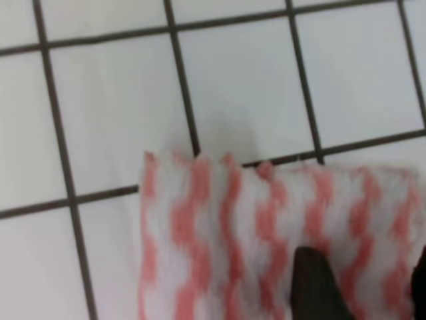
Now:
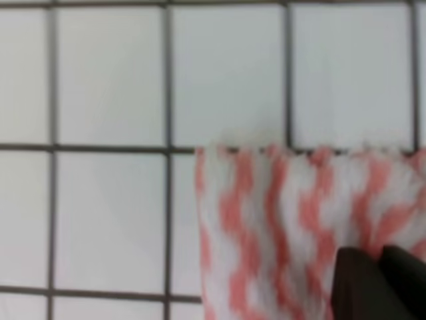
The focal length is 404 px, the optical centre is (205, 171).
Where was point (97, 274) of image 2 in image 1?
out of view
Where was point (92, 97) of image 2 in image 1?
out of view
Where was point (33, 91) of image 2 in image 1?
out of view
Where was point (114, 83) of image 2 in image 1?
out of view
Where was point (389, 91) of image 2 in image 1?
[153, 118]
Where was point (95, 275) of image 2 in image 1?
out of view
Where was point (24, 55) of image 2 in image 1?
out of view
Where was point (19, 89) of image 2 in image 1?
out of view
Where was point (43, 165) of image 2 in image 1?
out of view
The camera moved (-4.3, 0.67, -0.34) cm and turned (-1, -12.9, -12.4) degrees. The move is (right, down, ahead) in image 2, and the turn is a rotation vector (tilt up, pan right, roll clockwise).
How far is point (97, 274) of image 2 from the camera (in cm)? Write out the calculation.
Same point in image 1: out of view, so can't triangulate
Depth ≈ 13.7 cm
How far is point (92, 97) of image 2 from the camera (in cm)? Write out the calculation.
Same point in image 1: out of view, so can't triangulate
Depth ≈ 13.8 cm
